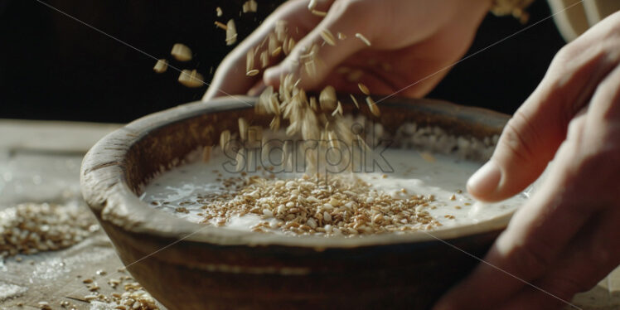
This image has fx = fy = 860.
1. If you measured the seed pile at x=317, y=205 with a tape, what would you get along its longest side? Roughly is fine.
12cm
